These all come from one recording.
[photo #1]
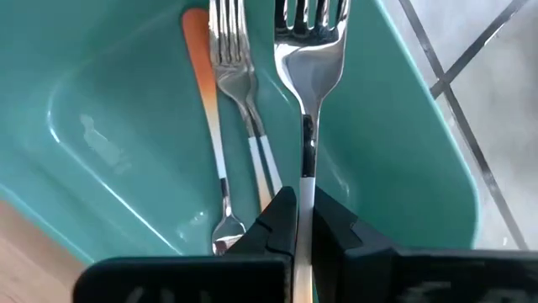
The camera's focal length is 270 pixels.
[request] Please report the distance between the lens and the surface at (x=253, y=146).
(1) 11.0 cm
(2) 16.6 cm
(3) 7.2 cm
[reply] (2)
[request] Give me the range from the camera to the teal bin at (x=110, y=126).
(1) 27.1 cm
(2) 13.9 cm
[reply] (2)
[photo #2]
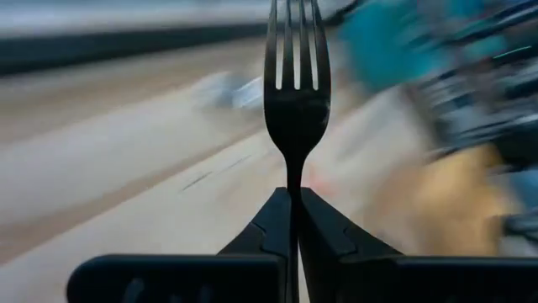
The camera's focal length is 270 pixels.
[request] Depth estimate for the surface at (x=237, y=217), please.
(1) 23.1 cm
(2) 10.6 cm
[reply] (1)
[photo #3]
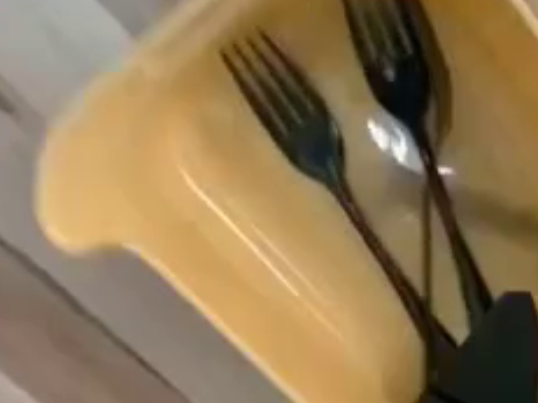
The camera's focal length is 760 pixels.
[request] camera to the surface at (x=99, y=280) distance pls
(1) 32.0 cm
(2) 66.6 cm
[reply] (1)
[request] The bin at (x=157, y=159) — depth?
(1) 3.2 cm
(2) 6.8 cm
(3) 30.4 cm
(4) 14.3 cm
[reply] (3)
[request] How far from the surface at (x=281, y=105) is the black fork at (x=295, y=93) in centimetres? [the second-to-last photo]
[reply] 0.6 cm
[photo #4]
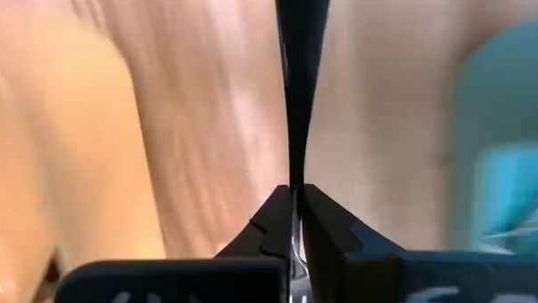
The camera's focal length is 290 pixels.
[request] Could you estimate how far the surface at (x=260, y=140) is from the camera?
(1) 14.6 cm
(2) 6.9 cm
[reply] (1)
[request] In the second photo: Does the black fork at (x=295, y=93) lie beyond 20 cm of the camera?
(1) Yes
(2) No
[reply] (2)
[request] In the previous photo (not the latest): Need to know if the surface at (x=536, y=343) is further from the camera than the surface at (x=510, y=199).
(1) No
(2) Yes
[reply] (1)
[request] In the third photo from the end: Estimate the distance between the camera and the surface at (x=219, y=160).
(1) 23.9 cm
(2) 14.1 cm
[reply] (1)
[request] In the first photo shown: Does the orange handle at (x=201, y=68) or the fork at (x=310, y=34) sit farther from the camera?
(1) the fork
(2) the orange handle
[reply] (2)
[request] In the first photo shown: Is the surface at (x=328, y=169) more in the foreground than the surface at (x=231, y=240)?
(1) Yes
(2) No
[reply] (2)
